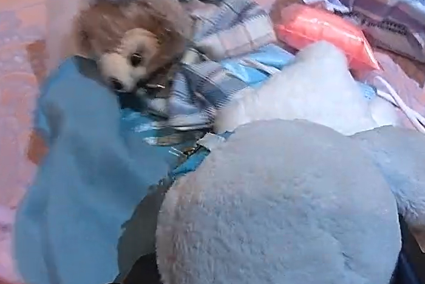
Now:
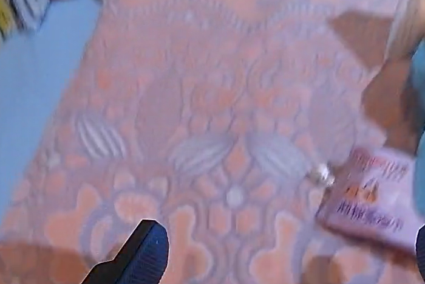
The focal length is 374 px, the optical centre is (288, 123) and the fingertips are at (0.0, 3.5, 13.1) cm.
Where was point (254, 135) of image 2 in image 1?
out of view
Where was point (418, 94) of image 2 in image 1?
[42, 131]
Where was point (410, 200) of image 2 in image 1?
[12, 260]
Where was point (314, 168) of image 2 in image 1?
out of view
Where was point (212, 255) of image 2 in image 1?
out of view
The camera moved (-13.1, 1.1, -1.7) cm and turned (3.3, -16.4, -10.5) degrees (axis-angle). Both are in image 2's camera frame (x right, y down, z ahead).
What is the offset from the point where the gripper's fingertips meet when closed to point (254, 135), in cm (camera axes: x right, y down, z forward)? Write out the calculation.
Same point in image 1: out of view, so can't triangulate
Depth ≈ 19.3 cm
Right of the camera = (x - centre x) * depth / focal length = (254 - 288) * 19.3 / 374 = -1.8 cm
Down from the camera = (y - centre y) * depth / focal length = (135 - 123) * 19.3 / 374 = 0.6 cm
Offset = (right, down, depth) - fingertips = (-1.8, 0.6, 19.3) - (0.0, 3.5, 13.1) = (-1.8, -2.9, 6.2) cm
Between the fingers? no
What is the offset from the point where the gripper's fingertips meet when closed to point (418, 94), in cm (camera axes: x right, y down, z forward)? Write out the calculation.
Same point in image 1: (42, 131)
Lens distortion: too large to triangulate
Depth ≈ 18.6 cm
Right of the camera ≈ 6.7 cm
Down from the camera ≈ -1.5 cm
Offset = (right, down, depth) - fingertips = (6.7, -1.5, 18.6) - (0.0, 3.5, 13.1) = (6.7, -5.0, 5.5) cm
Between the fingers? no
